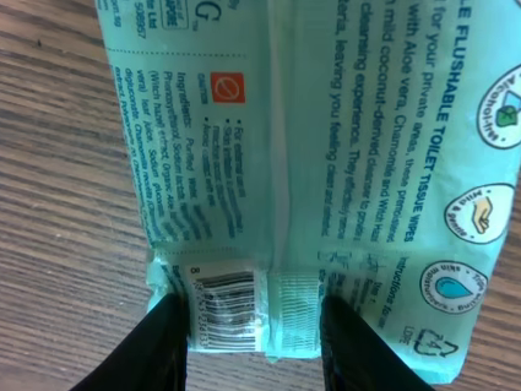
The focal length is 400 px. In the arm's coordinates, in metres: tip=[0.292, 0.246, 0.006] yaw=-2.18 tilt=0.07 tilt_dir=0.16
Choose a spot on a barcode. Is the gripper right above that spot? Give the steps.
Barcode: pixel (226, 292)
Where the gripper would land: (264, 316)
Error right in the image ≈ -0.009 m
Error up in the image ≈ 0.009 m
Image right, in the arm's axes = (cos(yaw), sin(yaw)) = (cos(-2.18), sin(-2.18)) = (-0.572, -0.820)
Image up, in the arm's axes = (-sin(yaw), cos(yaw)) = (0.820, -0.572)
Move = error right * image right + error up * image up = -0.009 * (-0.572, -0.820) + 0.009 * (0.820, -0.572) = (0.013, 0.002) m
Goal = tip + move = (0.292, 0.246) + (0.013, 0.002) = (0.305, 0.248) m
Distance to move = sqrt(0.013^2 + 0.002^2) = 0.013 m
Lined up (within 0.02 m)? 0.013 < 0.02, so yes
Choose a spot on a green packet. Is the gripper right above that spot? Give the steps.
Green packet: pixel (330, 74)
Where the gripper would land: (264, 316)
Error right in the image ≈ 0.011 m
Error up in the image ≈ 0.058 m
Image right, in the arm's axes = (cos(yaw), sin(yaw)) = (cos(-2.18), sin(-2.18)) = (-0.572, -0.820)
Image up, in the arm's axes = (-sin(yaw), cos(yaw)) = (0.820, -0.572)
Move = error right * image right + error up * image up = 0.011 * (-0.572, -0.820) + 0.058 * (0.820, -0.572) = (0.041, -0.042) m
Goal = tip + move = (0.292, 0.246) + (0.041, -0.042) = (0.333, 0.204) m
Distance to move = sqrt(0.041^2 + (-0.042)^2) = 0.059 m
Lined up (within 0.02 m)? 0.059 >= 0.02, so no
